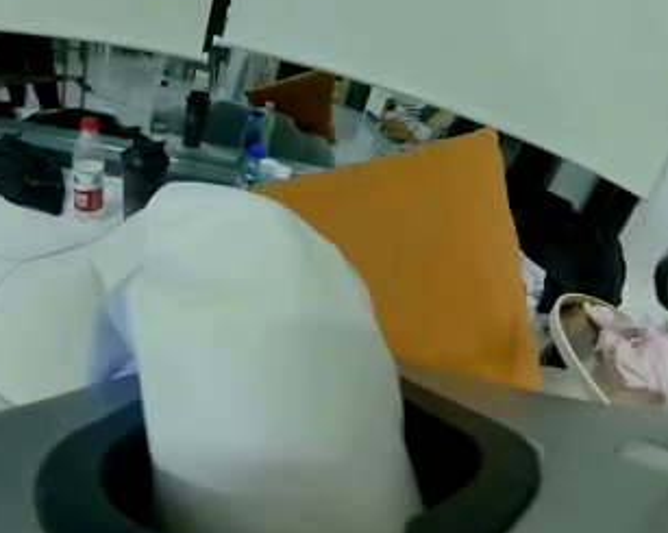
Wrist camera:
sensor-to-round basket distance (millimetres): 884
